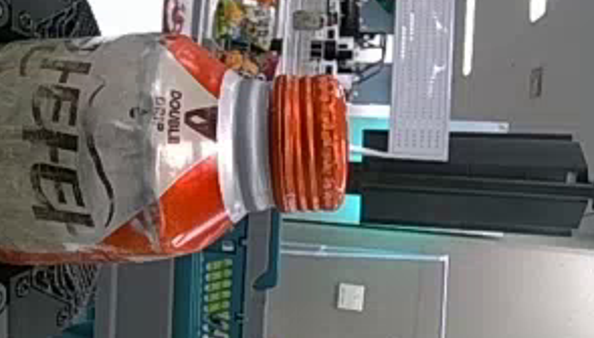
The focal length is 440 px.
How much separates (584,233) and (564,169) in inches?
56.98

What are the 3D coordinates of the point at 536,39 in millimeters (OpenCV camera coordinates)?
(2187, -1192, 4120)

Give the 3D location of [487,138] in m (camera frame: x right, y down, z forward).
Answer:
(0.666, -0.108, 1.580)

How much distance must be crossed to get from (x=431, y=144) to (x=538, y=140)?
38.3 cm

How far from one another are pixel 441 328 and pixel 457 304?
0.15 meters

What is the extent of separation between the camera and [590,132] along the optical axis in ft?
10.21

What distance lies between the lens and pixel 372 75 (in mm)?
8962

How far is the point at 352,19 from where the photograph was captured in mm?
9070

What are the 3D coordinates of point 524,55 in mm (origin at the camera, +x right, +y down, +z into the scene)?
(2175, -1093, 4318)

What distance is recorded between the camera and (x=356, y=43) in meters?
9.06

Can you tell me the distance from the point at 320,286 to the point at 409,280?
44.4cm

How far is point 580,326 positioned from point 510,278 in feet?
1.20

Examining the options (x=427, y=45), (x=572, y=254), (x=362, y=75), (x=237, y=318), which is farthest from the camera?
(x=362, y=75)

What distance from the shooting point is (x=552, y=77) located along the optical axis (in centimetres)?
372.0

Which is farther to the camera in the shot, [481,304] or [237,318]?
[481,304]

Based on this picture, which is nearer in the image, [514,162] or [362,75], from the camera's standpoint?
[514,162]

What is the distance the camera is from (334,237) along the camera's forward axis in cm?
229.8

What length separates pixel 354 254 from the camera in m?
2.01

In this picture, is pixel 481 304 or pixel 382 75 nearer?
pixel 481 304

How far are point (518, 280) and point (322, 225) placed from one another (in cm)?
95.7

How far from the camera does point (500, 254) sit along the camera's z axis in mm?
2170

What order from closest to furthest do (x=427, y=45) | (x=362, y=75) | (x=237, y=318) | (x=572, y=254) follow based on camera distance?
(x=237, y=318), (x=427, y=45), (x=572, y=254), (x=362, y=75)

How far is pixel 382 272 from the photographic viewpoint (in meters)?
2.26
